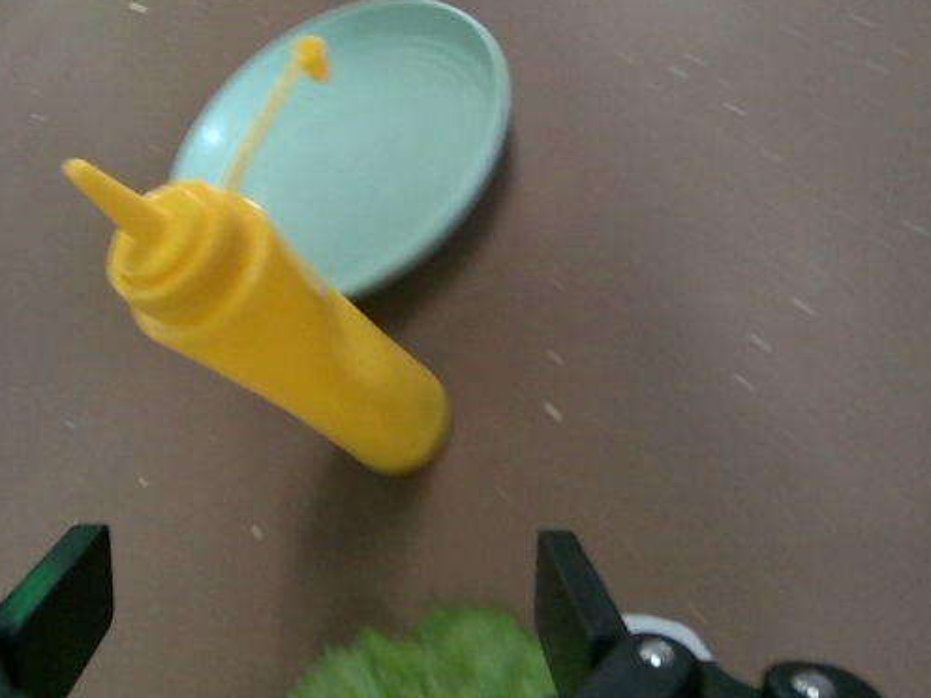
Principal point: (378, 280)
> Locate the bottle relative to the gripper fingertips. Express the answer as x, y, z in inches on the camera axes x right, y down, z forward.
(-1.4, -2.5, 0.9)
